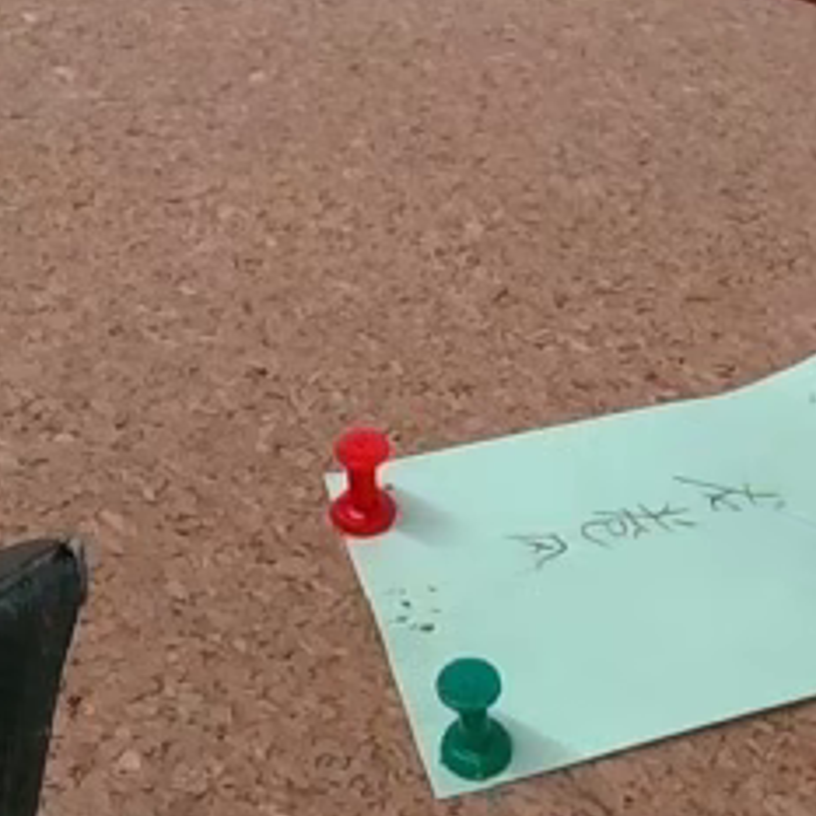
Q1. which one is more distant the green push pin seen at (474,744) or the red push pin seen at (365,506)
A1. The red push pin.

